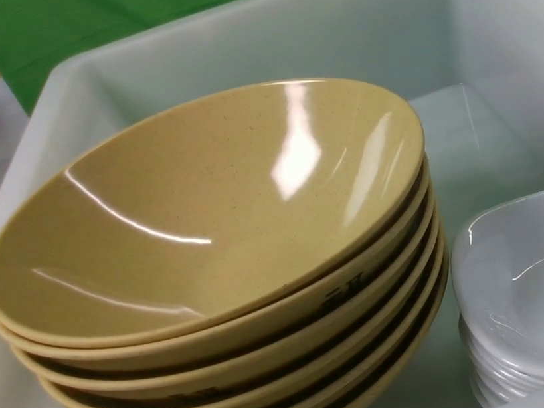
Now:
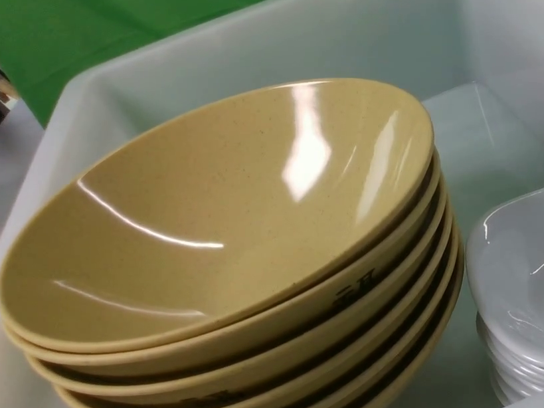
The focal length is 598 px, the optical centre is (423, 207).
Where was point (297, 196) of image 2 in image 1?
[285, 194]
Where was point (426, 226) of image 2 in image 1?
[414, 230]
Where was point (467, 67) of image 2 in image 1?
[456, 69]
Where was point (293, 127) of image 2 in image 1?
[284, 125]
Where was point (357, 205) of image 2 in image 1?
[345, 205]
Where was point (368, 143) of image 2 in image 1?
[358, 144]
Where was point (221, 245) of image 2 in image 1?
[208, 241]
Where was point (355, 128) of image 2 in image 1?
[345, 129]
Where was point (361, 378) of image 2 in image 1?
[345, 378]
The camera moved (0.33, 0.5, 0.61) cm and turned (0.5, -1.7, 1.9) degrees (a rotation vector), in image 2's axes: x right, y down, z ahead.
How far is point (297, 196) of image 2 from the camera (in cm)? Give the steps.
In image 1: (285, 194)
Lens distortion: small
Without the rotation = (285, 194) rotated by (-0.5, 1.7, -1.9) degrees = (303, 204)
Parallax in y = 204 - 196 = 8 px, too small to triangulate
Depth by eye: about 40.3 cm
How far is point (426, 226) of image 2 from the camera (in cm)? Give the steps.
In image 1: (414, 230)
Lens distortion: small
Without the rotation = (414, 230) rotated by (-0.5, 1.7, -1.9) degrees = (433, 235)
Parallax in y = 235 - 226 = 9 px, too small to triangulate
Depth by eye: about 28.3 cm
